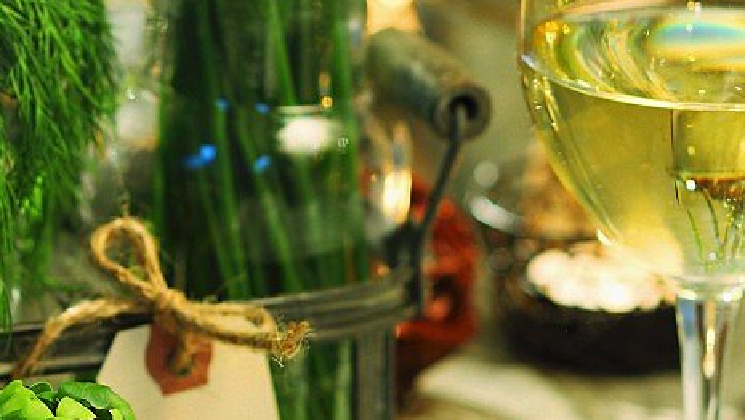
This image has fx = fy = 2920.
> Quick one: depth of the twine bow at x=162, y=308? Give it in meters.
Roughly 0.678 m
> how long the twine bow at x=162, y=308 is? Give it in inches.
Roughly 2.3 in
